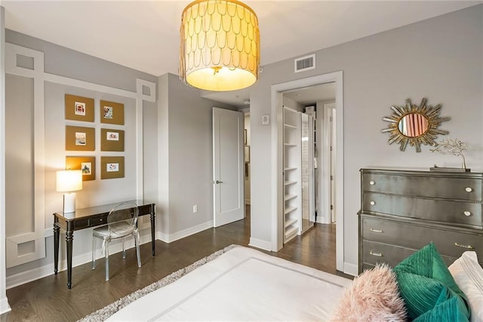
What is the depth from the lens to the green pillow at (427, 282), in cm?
86.7
